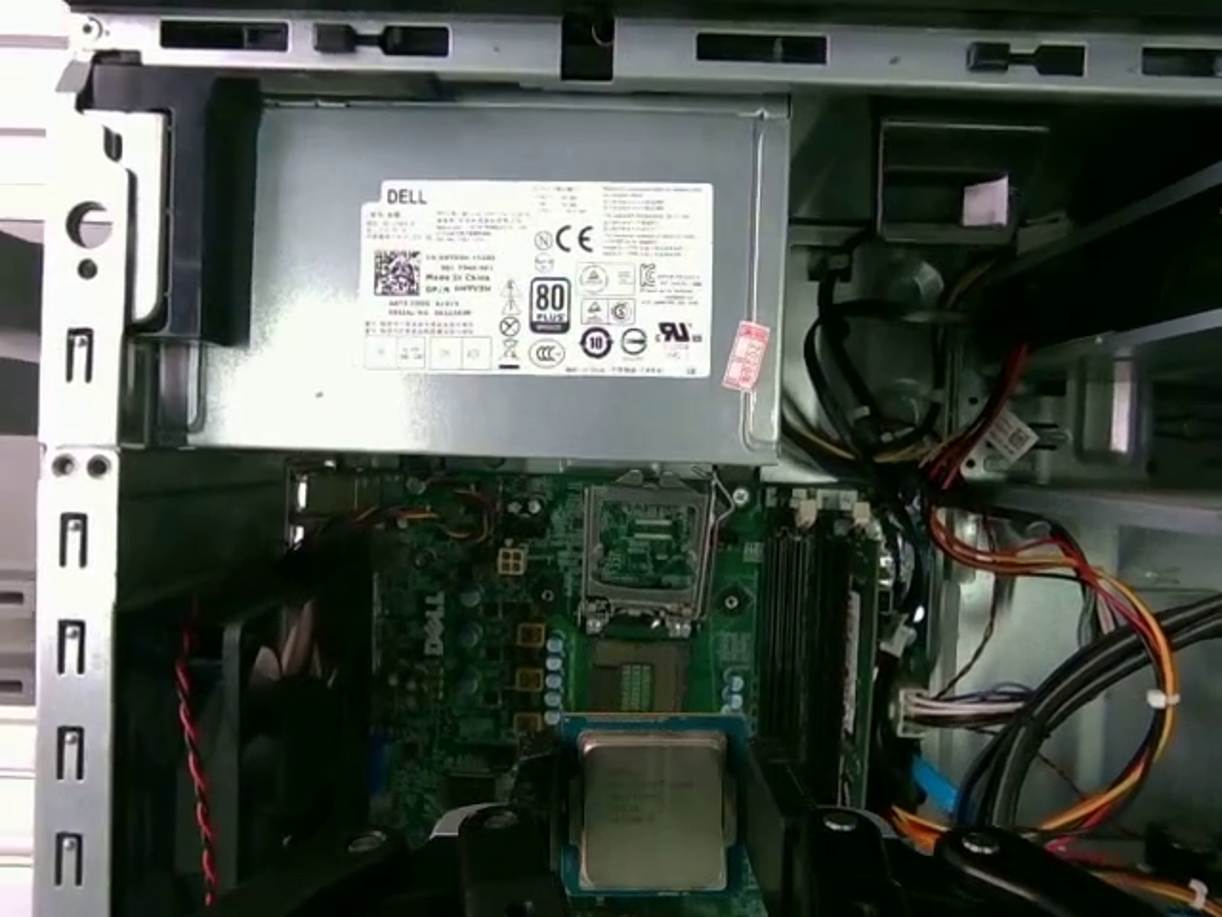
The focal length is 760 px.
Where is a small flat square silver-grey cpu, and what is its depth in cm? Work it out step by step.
Location: (652, 809)
Opposite edges: (583, 811), (724, 811)
Apparent span = 724 - 583 = 141 px
Real span ≈ 2.9 cm
Depth = focal length × real span / apparent span = 760 × 2.9 / 141 = 15.6 cm
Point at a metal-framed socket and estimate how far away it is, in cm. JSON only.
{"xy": [648, 539], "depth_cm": 31.0}
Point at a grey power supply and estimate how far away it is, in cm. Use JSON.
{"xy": [308, 249], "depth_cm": 16.6}
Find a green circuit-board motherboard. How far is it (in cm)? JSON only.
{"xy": [468, 593], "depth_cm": 30.3}
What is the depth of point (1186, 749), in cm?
31.8
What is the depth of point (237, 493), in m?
0.228
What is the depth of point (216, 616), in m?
0.175
